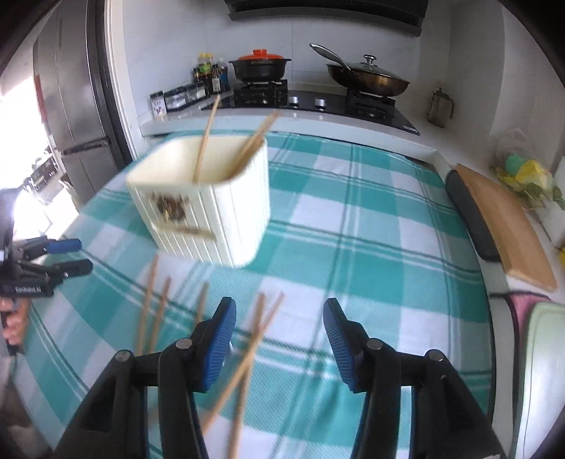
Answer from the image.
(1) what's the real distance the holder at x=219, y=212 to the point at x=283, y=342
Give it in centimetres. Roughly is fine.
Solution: 15 cm
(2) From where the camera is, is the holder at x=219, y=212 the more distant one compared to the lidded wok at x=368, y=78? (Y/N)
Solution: N
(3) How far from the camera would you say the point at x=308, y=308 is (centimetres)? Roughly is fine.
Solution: 24 cm
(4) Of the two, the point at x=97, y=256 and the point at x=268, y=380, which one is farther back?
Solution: The point at x=97, y=256
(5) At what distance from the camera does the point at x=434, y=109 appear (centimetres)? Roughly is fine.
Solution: 66 cm
